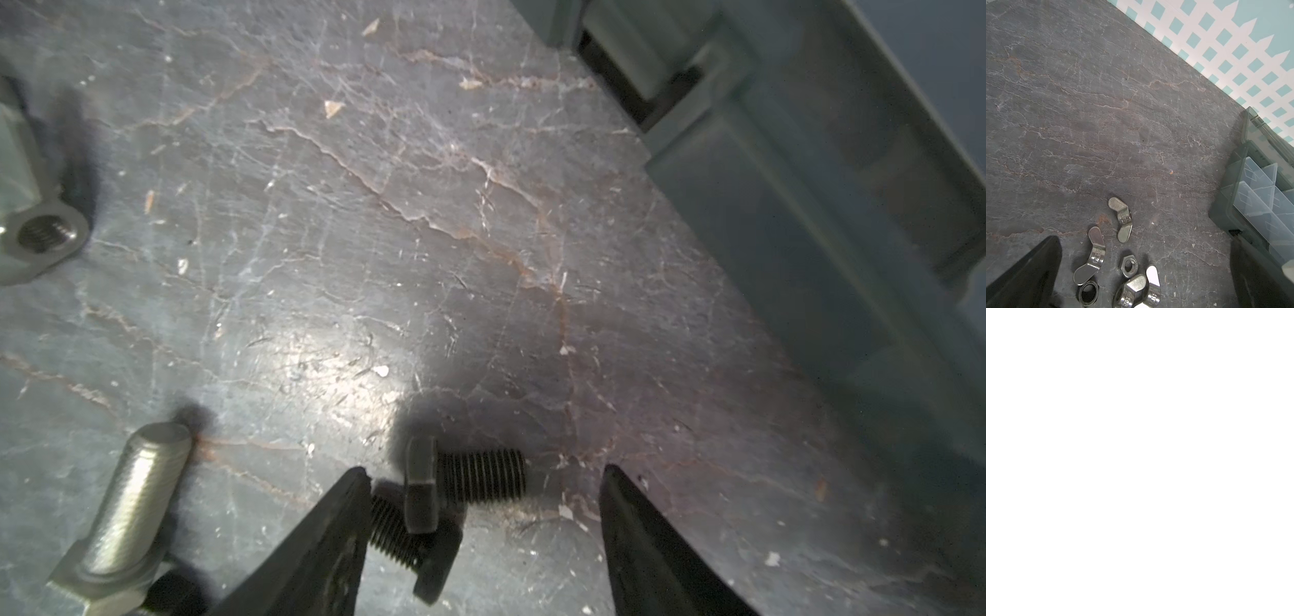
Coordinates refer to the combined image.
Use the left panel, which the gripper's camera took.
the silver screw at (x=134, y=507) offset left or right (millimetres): left by 103
